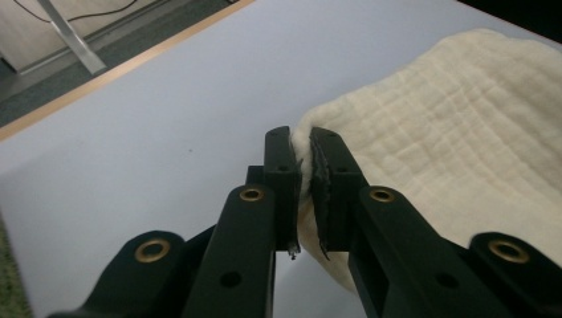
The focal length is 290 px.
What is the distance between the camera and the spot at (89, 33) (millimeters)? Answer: About 1382mm from the camera.
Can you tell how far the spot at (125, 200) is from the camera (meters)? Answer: Somewhere near 0.225m.
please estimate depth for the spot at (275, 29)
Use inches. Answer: It's 12.9in away.
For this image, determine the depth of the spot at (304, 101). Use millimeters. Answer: I'd say 273mm.
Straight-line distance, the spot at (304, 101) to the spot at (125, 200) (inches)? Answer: ~6.9in
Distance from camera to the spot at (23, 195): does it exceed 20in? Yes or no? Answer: no
